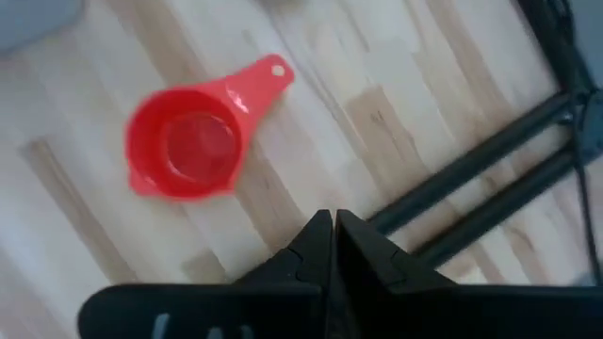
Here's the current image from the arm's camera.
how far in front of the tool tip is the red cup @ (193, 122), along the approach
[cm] 17.0 cm.
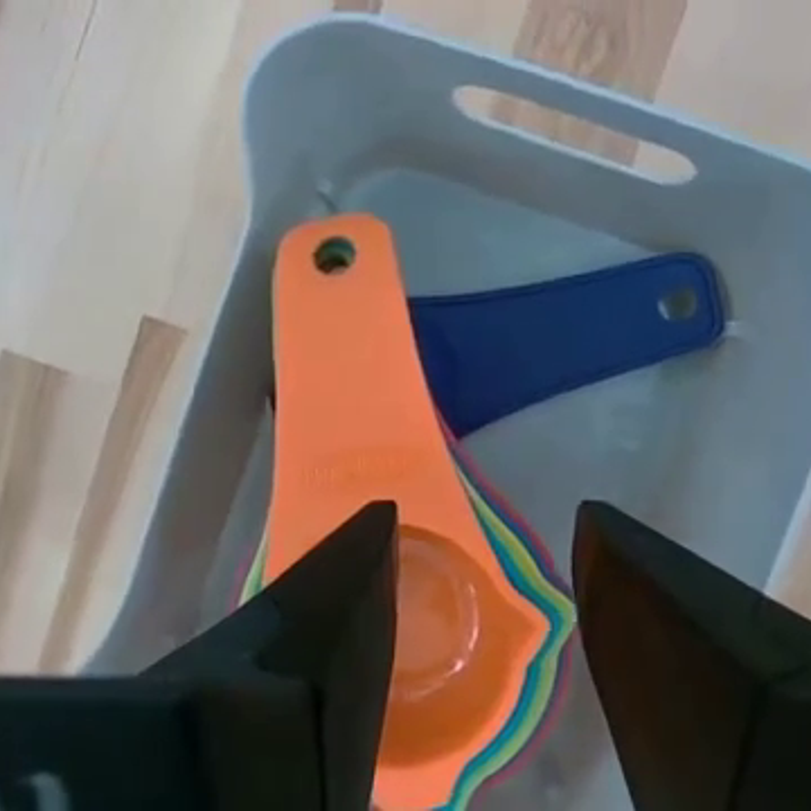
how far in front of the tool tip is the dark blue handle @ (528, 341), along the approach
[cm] 12.5 cm.
